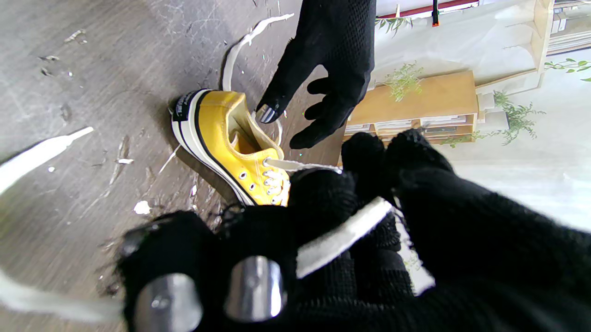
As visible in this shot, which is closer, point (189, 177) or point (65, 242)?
point (65, 242)

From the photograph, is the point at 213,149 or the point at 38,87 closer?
the point at 38,87

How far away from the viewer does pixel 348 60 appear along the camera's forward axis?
18.8 cm

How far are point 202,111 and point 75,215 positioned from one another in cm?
12.2

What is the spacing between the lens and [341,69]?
0.634 ft

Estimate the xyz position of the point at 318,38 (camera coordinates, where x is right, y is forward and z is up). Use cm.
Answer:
(1.8, 18.0, 9.5)

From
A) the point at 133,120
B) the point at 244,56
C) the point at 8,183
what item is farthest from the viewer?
the point at 244,56

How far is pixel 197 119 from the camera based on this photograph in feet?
0.76

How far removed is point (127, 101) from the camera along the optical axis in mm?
202

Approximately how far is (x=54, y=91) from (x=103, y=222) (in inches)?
3.66

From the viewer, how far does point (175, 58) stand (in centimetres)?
24.7

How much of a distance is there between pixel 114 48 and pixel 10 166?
0.11 m

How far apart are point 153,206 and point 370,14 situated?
23.4cm

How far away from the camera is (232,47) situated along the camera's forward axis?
336 millimetres

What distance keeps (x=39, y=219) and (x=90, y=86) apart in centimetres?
9.3

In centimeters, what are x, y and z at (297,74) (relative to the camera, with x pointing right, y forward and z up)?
(0.3, 19.3, 7.3)

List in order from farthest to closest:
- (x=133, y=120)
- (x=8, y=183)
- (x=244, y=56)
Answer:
(x=244, y=56) → (x=133, y=120) → (x=8, y=183)

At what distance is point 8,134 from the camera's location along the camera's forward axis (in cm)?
13.7

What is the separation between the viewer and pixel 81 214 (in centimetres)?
17.1

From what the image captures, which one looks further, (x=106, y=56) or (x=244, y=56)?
(x=244, y=56)

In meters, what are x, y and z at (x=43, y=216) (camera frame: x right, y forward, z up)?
(-0.153, 0.152, -0.028)

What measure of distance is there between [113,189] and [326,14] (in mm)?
204

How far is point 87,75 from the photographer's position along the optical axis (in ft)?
0.57
